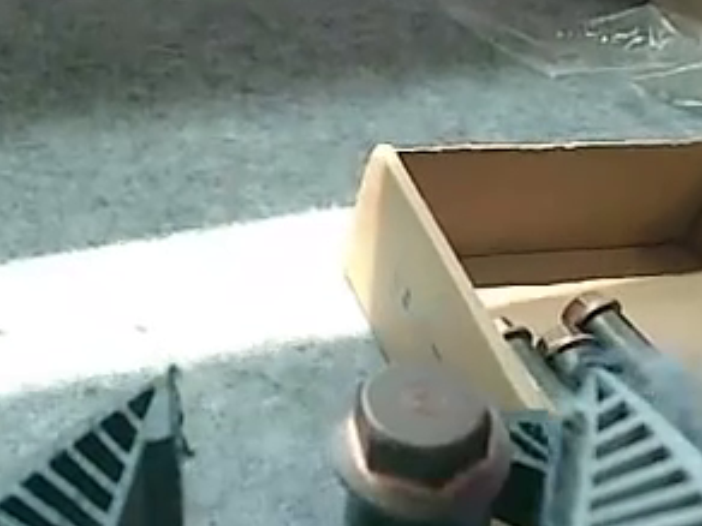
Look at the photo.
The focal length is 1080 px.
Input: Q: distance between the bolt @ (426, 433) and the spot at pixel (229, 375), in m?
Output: about 0.207 metres
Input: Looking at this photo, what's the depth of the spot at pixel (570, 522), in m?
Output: about 0.102 metres
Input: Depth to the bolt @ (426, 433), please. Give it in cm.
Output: about 12.5 centimetres
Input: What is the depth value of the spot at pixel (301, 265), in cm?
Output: about 37.4 centimetres
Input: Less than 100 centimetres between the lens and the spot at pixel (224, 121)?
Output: yep
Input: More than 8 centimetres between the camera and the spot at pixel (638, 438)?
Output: yep
